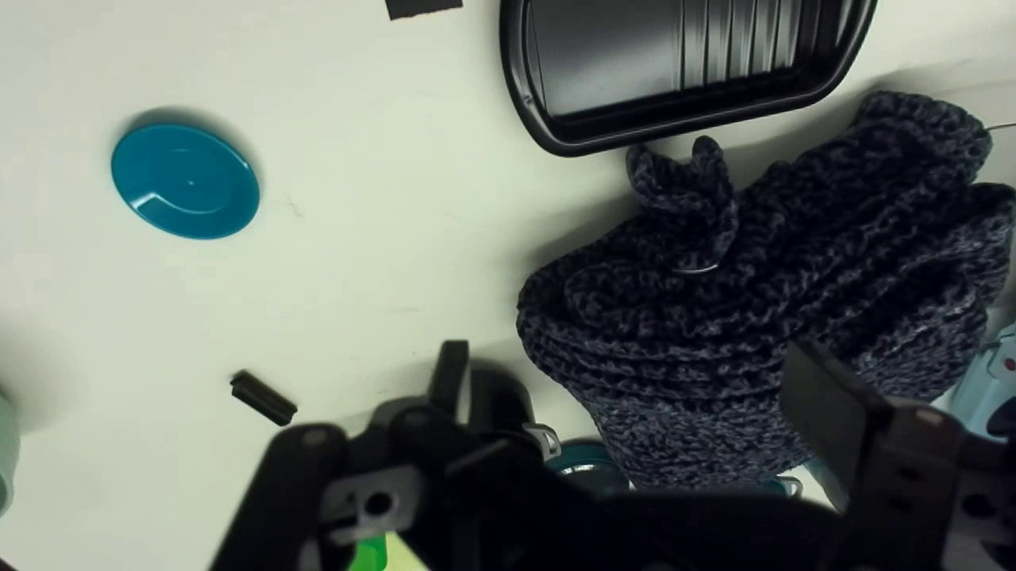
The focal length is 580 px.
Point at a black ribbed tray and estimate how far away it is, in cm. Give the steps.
Pixel: (618, 63)
Edges: (505, 78), (843, 78)
Size in pixels = 843 - 505 = 338 px
Actual size ~ 24.6 cm
Distance = focal length * actual size / size in pixels = 580 * 24.6 / 338 = 42.2 cm
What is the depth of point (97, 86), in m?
0.392
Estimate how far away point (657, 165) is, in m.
0.447
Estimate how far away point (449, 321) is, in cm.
55.1
